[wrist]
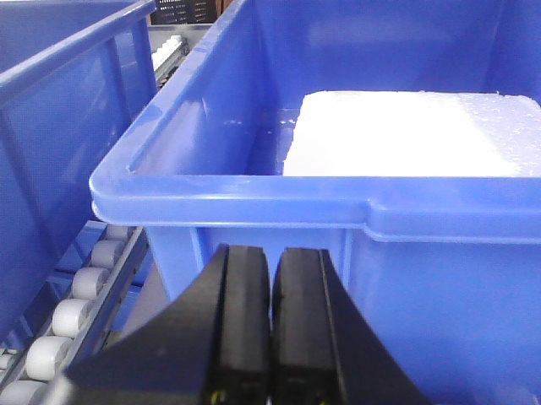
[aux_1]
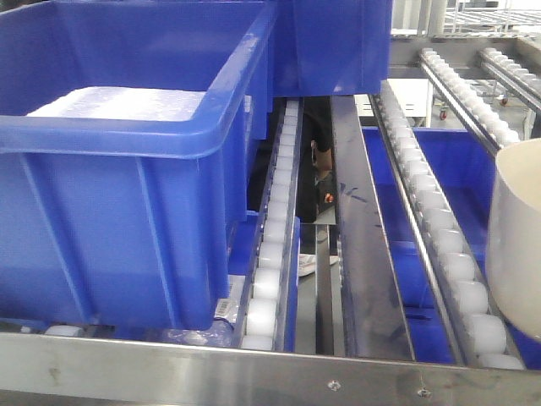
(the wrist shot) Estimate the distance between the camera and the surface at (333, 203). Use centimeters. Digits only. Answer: 15.2
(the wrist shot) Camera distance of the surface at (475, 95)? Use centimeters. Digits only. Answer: 45.4
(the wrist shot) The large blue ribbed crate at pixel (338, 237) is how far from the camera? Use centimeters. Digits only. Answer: 17.1
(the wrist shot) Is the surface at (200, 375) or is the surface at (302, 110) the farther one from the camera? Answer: surface at (302, 110)
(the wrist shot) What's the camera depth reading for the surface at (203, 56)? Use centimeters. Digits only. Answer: 31.9
